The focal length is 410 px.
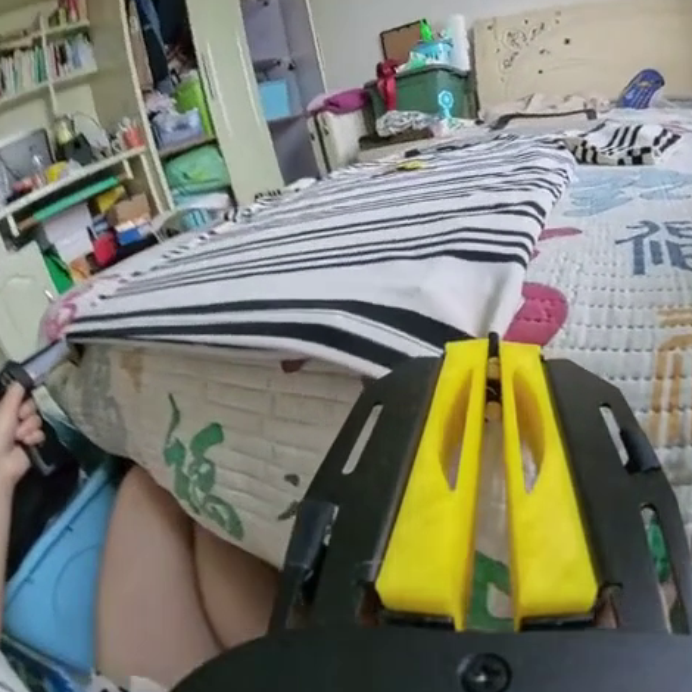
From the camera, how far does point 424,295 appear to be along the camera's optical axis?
428 mm

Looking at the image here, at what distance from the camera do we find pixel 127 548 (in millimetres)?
924

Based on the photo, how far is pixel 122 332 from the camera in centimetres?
71.9

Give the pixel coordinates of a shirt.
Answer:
[373,251]

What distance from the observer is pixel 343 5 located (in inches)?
161.49

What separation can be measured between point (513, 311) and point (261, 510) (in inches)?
16.74

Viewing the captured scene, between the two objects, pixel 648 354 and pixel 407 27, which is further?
pixel 407 27

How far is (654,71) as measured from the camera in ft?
8.564

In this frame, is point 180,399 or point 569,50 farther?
point 569,50

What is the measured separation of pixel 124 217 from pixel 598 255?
4.511 m

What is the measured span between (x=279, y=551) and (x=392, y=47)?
5022mm

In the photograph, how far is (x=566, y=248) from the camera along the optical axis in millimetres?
493

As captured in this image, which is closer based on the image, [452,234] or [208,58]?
[452,234]

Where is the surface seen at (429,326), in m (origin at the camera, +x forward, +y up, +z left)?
(0.405, 0.020, -0.082)

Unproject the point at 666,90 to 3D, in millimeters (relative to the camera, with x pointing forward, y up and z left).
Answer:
(2612, 2493, -2755)

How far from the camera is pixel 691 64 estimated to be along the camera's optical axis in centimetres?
236.1

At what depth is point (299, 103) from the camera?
4.998 meters

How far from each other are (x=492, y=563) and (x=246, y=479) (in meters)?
0.366
